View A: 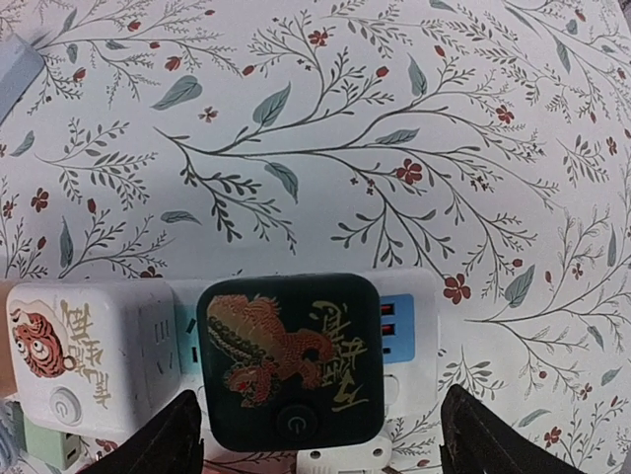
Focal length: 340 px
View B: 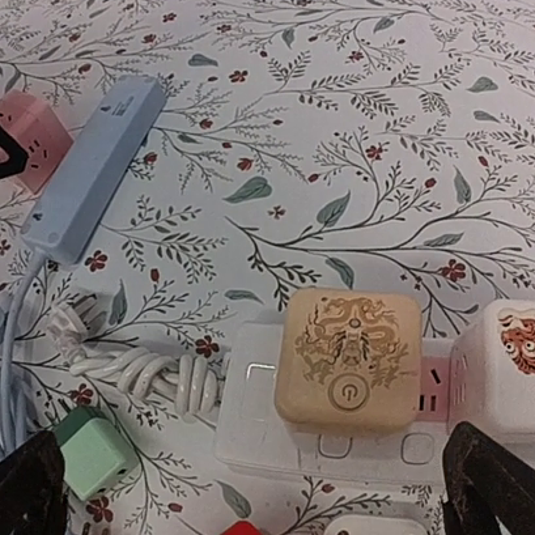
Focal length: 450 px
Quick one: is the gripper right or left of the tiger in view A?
Right.

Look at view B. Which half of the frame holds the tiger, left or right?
Right.

